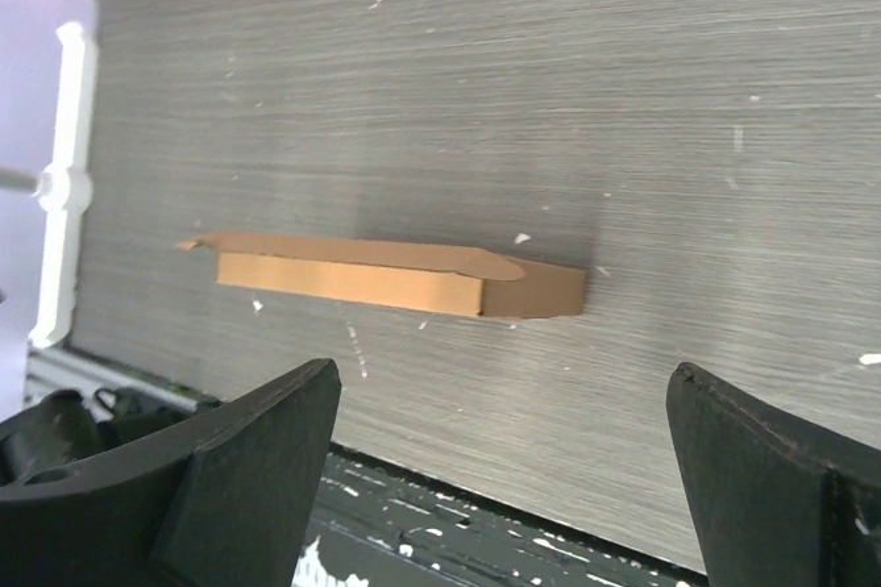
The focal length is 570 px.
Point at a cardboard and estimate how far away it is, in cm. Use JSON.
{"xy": [436, 278], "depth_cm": 27.8}
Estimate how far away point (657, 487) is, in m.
0.36
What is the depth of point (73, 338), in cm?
68.4
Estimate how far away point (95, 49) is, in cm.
65.7
